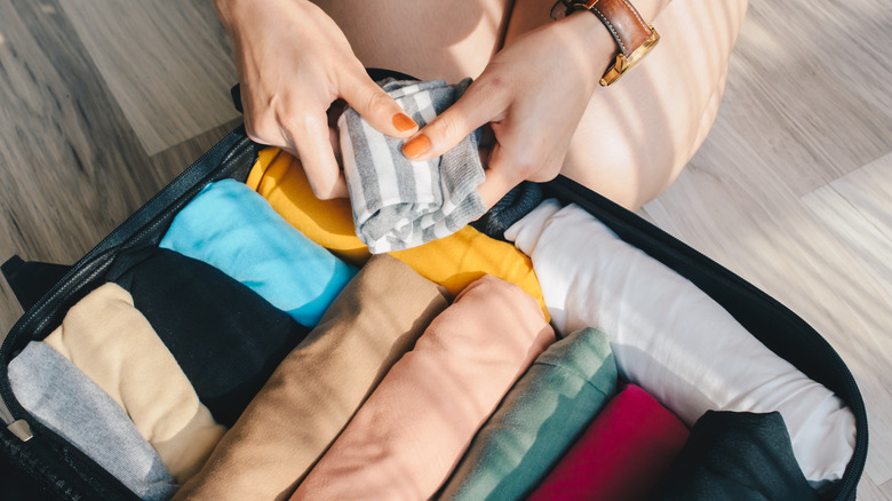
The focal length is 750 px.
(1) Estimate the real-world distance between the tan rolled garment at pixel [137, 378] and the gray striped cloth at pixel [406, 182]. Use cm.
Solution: 22.3 centimeters
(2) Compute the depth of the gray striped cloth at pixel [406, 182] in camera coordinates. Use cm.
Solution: 49.0 centimeters
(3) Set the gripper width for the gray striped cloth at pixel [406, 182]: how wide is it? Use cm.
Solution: 9.2 centimeters
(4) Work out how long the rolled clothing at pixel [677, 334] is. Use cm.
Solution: 27.8 centimeters
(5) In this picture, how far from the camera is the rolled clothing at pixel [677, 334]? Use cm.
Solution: 50.4 centimeters
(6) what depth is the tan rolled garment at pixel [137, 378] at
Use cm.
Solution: 50.0 centimeters
